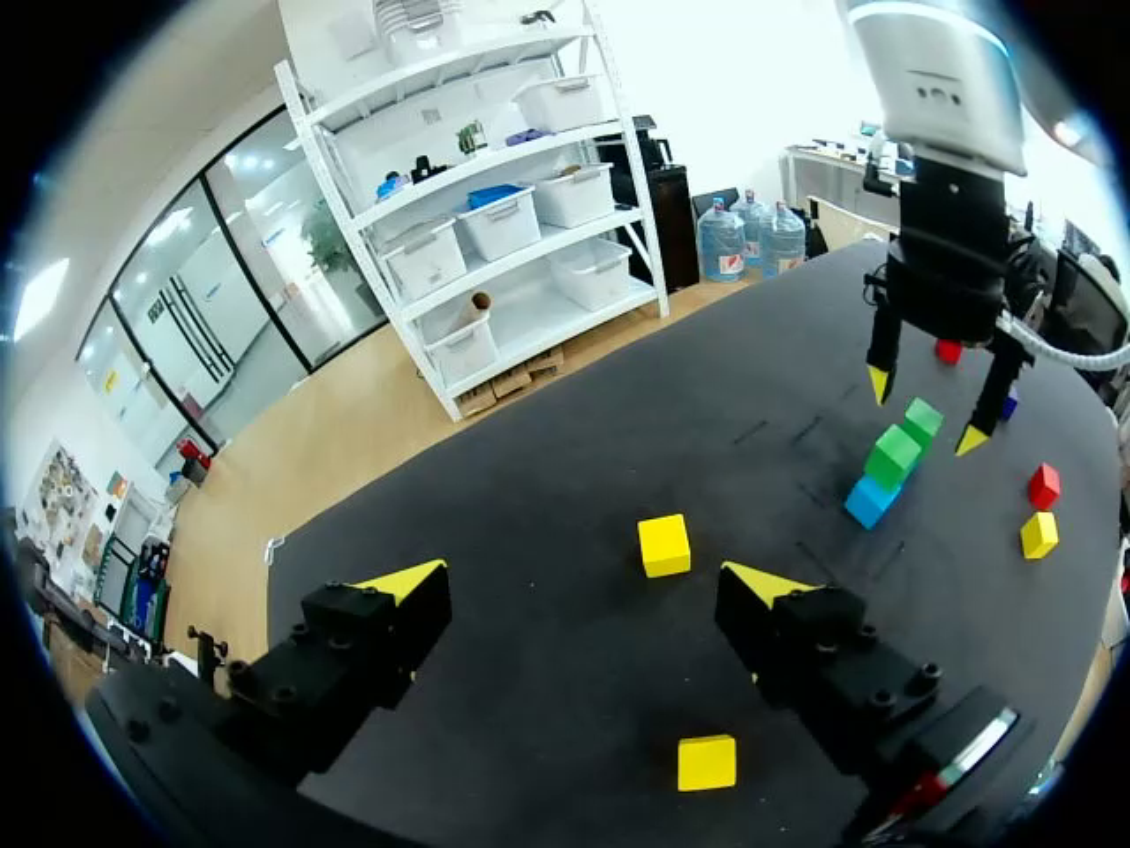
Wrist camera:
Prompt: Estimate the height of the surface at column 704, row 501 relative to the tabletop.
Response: 0.0 inches.

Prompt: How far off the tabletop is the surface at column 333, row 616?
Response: 7.5 inches.

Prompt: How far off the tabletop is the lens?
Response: 9.6 inches.

